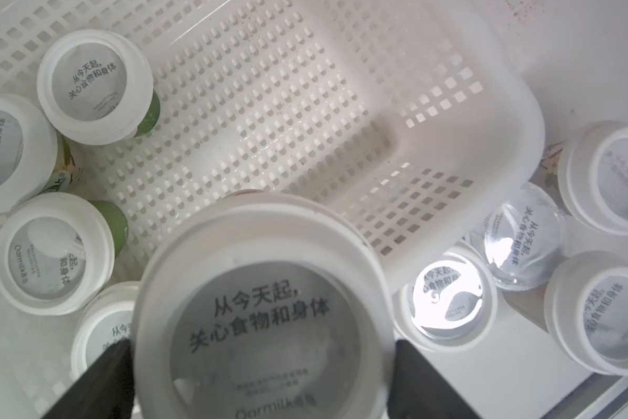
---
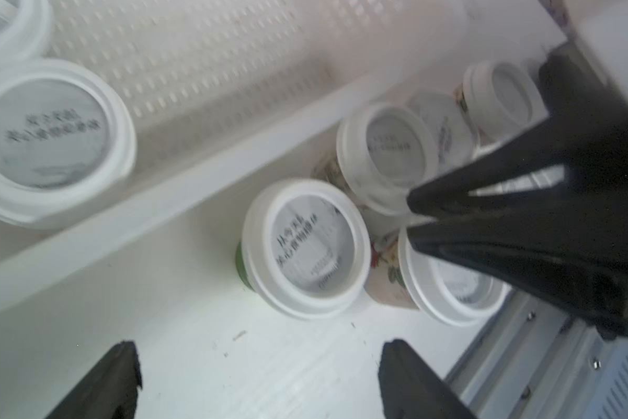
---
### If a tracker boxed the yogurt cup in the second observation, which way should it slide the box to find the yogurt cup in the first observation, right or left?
left

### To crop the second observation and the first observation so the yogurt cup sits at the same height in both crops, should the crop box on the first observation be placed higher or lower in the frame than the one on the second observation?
higher

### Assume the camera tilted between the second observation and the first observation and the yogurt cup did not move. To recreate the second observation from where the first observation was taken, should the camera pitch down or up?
up

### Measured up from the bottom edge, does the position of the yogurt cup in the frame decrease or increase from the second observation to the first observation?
increase

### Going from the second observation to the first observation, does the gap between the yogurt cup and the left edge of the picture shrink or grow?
shrink

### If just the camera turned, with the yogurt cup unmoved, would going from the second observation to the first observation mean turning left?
no

